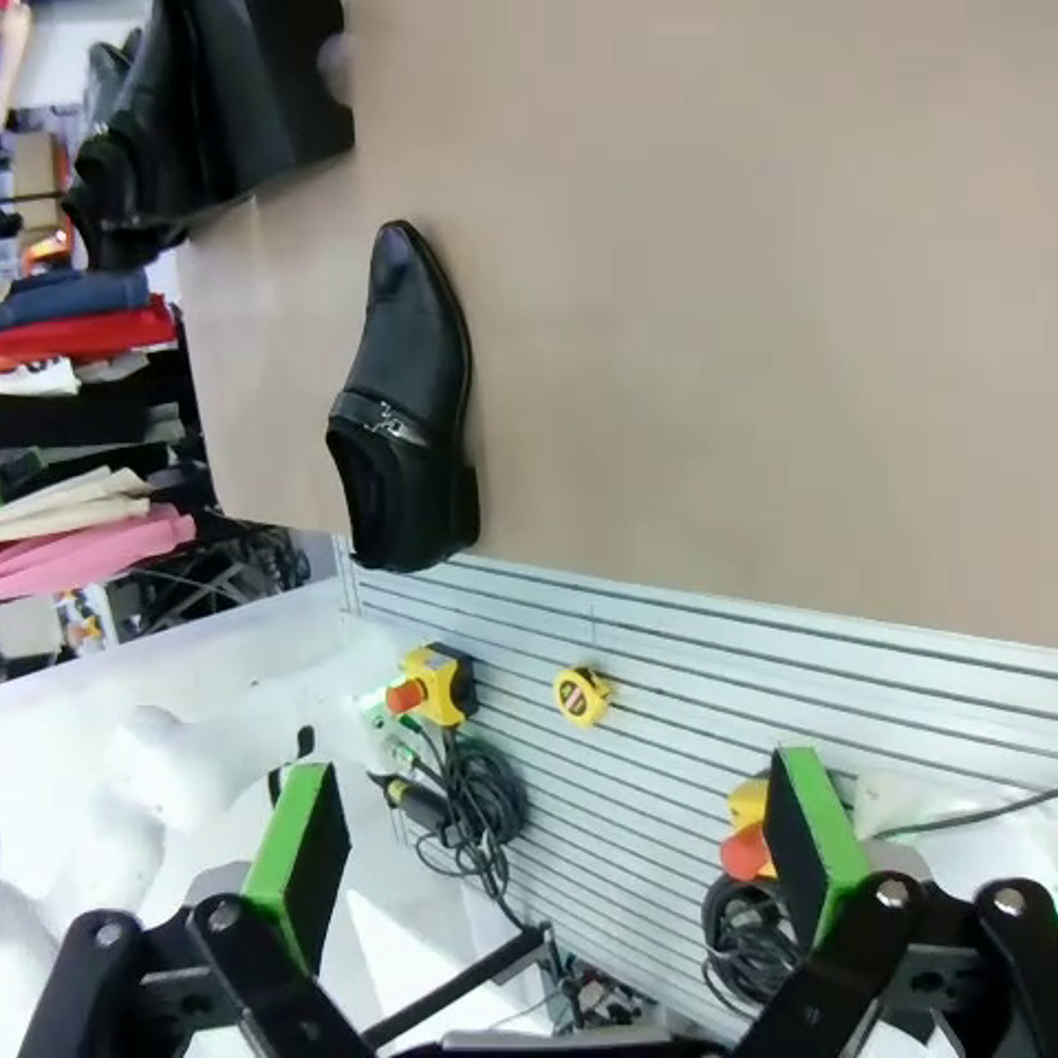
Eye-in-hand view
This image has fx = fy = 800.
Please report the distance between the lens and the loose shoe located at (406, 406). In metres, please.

Approximately 0.583m.

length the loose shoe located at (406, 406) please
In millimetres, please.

Approximately 278mm.

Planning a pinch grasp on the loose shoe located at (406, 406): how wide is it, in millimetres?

Approximately 105mm.

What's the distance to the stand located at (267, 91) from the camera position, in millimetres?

Approximately 581mm.

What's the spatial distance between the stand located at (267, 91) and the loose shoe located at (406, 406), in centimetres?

Approximately 31.7cm.

